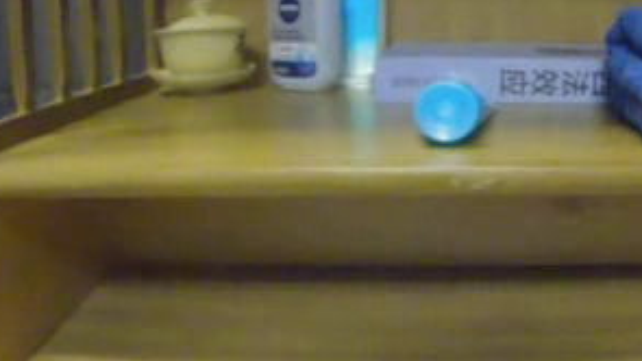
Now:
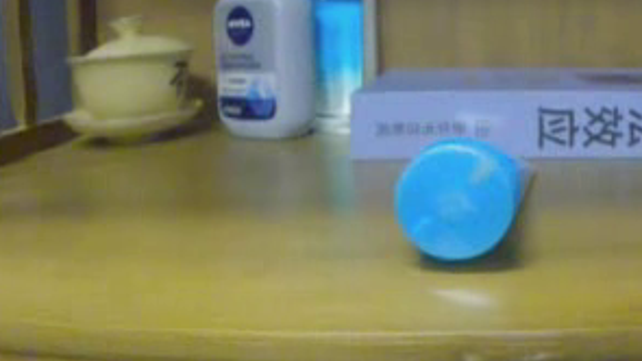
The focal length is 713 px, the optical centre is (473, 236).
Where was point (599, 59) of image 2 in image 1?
[553, 36]
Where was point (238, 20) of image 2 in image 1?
[287, 5]
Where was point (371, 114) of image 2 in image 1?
[385, 72]
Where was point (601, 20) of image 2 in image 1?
[555, 7]
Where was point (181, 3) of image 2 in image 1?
out of view
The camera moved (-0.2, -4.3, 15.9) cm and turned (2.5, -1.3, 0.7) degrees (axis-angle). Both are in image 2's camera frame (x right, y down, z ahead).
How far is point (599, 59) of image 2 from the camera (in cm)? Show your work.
Match in image 1: (553, 36)
Lens distortion: too large to triangulate
Depth: about 47.7 cm
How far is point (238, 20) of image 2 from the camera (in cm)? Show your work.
Match in image 1: (287, 5)
Lens distortion: too large to triangulate
Depth: about 37.0 cm
